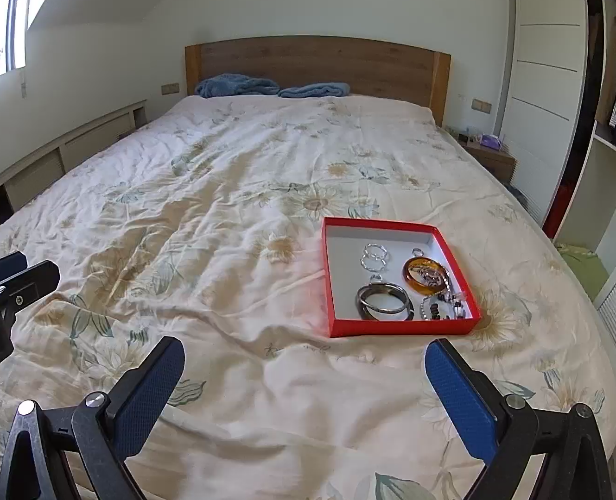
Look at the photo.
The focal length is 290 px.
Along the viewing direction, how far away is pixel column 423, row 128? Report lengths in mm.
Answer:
1292mm from the camera.
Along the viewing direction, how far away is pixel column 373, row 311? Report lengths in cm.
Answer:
Estimated at 36.9cm.
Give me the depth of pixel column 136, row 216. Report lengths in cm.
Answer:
About 52.8cm.
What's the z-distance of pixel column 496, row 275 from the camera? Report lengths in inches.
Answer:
16.4in or so.
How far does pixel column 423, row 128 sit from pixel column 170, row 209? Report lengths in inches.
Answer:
approx 50.3in
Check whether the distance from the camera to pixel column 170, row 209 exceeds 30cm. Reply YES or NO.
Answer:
YES
